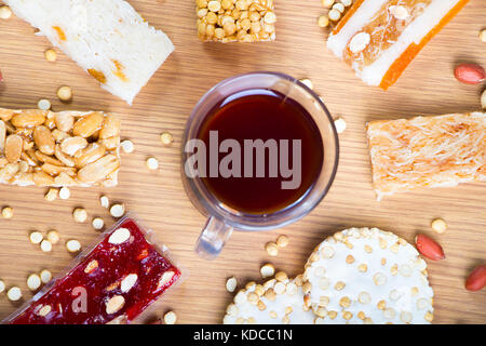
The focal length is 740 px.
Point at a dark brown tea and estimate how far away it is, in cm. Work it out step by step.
Pixel: (275, 162)
Endpoints: (247, 90), (278, 210)
Size in the image = √((278 − 247)² + (210 − 90)²) = 124 px
Actual size ≈ 6.0 cm
Depth = focal length × actual size ÷ size in the image = 740 × 6.0 ÷ 124 = 35.8 cm
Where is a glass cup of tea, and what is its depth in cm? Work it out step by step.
Pixel: (257, 155)
Endpoints: (199, 252), (300, 83)
Size in the image = √((300 − 199)² + (252 − 83)²) = 197 px
Actual size ≈ 9.6 cm
Depth = focal length × actual size ÷ size in the image = 740 × 9.6 ÷ 197 = 36.1 cm
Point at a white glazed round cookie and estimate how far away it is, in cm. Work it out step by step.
Pixel: (367, 280)
Endpoints: (305, 270), (431, 289)
Size in the image = √((431 − 305)² + (289 − 270)²) = 127 px
Actual size ≈ 6.5 cm
Depth = focal length × actual size ÷ size in the image = 740 × 6.5 ÷ 127 = 37.9 cm
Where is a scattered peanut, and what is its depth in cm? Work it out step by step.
Pixel: (429, 248)
Endpoints: (415, 237), (443, 258)
Size in the image = √((443 − 415)² + (258 − 237)²) = 35 px
Actual size ≈ 1.8 cm
Depth = focal length × actual size ÷ size in the image = 740 × 1.8 ÷ 35 = 38.1 cm
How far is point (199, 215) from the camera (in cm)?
38.1
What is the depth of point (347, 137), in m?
0.39
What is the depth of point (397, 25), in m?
0.37
